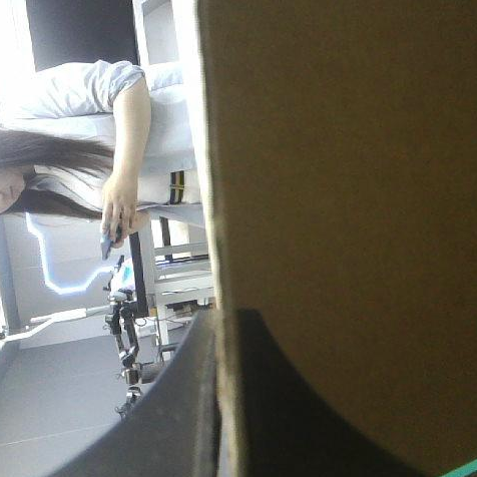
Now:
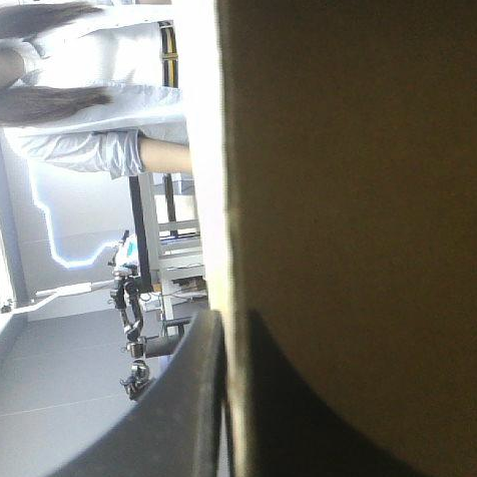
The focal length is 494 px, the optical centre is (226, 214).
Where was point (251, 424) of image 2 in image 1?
on the gripper
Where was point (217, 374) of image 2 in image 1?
on the gripper
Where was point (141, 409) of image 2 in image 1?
on the gripper
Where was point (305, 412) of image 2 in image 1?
on the gripper
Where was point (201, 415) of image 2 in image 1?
on the gripper
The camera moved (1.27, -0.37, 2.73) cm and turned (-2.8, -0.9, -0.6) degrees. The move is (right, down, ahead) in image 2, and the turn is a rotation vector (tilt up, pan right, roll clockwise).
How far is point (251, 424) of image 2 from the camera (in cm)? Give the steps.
Match in image 1: it moves with the camera, so can't triangulate
Depth ≈ 7.2 cm
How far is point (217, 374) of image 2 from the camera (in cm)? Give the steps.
Match in image 1: it moves with the camera, so can't triangulate
Depth ≈ 9.1 cm
